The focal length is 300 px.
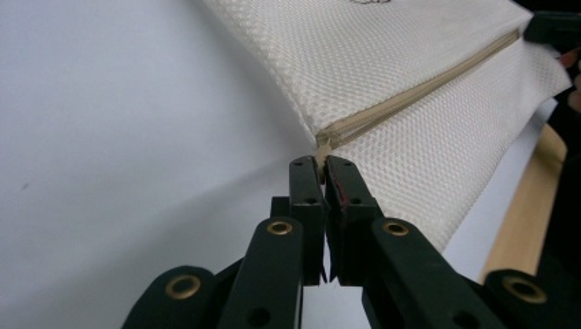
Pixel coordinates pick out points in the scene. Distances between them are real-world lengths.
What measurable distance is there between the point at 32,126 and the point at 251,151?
8.5 cm

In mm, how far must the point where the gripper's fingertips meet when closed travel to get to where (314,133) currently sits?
30

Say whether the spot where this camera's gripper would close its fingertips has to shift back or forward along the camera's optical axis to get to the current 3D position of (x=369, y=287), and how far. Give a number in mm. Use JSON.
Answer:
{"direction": "back", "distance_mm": 40}

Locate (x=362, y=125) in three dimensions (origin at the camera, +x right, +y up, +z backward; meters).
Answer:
(0.039, 0.021, -0.158)

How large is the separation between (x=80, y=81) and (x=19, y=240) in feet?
0.222

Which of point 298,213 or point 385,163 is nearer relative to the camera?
point 298,213

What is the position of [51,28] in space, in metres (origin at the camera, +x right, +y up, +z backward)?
(-0.105, 0.060, -0.130)

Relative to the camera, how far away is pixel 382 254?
2.43 inches

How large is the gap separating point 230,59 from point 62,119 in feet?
0.295

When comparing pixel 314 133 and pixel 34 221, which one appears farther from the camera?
pixel 314 133

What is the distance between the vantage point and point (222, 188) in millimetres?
130

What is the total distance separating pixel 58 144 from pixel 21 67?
0.038 meters

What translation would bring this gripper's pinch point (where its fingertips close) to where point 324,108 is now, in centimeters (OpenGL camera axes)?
(0.6, 3.3, -3.2)

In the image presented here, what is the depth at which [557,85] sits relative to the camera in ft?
0.938

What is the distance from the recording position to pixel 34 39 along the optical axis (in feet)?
0.409

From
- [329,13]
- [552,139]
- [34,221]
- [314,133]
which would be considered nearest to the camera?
[34,221]

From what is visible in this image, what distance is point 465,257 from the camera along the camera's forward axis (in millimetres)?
190

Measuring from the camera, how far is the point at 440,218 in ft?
0.535

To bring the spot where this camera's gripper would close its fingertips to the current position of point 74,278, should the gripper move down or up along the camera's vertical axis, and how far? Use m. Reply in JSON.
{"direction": "down", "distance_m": 0.030}

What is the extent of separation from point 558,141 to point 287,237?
18.13 inches

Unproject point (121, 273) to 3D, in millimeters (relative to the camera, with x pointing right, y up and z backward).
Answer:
(-56, -37, -99)

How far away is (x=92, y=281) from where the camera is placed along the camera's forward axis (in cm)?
9.4

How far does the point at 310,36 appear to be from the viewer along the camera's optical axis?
0.188m

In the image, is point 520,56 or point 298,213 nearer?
point 298,213

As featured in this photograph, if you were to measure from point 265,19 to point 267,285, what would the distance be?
6.54 inches

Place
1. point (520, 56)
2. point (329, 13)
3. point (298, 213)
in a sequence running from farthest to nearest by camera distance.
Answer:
point (520, 56) > point (329, 13) > point (298, 213)

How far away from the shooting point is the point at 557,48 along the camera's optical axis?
287 millimetres
